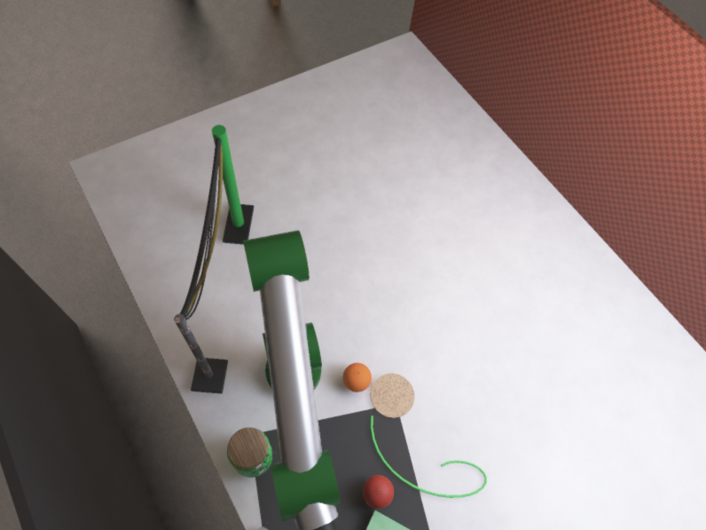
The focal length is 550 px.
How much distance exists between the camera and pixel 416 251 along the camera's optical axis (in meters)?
1.479

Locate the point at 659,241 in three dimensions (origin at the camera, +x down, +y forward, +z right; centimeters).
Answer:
(-5.9, 137.0, 75.7)

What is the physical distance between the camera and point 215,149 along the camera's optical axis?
3.777 feet

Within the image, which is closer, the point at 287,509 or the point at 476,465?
the point at 287,509

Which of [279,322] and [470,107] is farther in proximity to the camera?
[470,107]

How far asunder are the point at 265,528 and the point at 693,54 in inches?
50.16

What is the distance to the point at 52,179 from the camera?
2.527 m

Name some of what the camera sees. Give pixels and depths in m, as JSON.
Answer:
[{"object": "coaster", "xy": [392, 395], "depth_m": 1.287}, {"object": "jar", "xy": [249, 452], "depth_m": 1.099}]

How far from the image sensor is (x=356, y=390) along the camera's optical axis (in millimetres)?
1253

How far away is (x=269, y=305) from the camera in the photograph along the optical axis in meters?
1.006

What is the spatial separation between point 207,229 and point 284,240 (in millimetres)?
194

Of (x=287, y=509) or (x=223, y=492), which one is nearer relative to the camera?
(x=287, y=509)

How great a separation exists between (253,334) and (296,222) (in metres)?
0.335

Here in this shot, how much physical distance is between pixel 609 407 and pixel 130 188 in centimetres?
134.5

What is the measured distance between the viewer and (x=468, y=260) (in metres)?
1.477

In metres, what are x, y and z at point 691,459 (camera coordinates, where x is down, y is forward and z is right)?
(0.445, 1.270, 0.775)

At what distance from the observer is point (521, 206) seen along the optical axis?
1.572 metres

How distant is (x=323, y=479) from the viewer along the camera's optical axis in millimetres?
966
